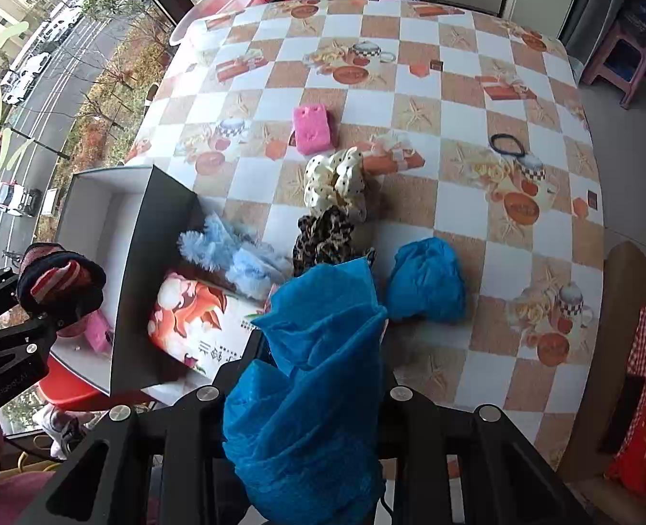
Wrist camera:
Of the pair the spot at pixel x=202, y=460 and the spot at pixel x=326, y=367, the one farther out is the spot at pixel x=326, y=367.
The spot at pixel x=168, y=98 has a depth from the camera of forty-four centimetres.
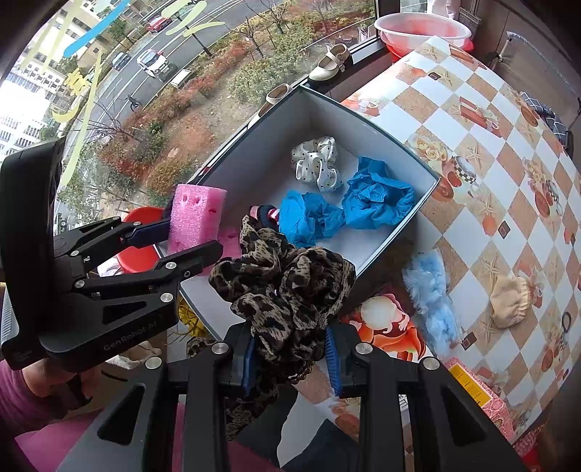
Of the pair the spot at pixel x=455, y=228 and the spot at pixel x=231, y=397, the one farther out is the spot at pixel x=455, y=228.
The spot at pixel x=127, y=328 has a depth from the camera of eight centimetres.
